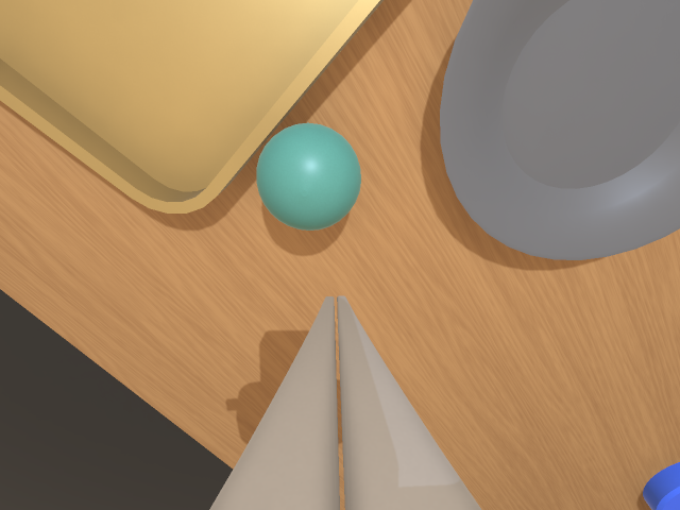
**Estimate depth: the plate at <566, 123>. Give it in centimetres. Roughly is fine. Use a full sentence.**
The z-distance from the camera to the plate at <566, 123> is 20 cm.

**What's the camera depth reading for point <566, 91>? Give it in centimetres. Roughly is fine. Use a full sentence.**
From the viewpoint of this photo, point <566, 91> is 19 cm away.

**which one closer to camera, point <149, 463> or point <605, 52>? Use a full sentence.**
When point <149, 463> and point <605, 52> are compared by distance to the camera, the closer is point <605, 52>.

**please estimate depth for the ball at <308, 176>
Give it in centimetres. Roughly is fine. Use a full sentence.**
Relative to the camera, the ball at <308, 176> sits at a depth of 16 cm.

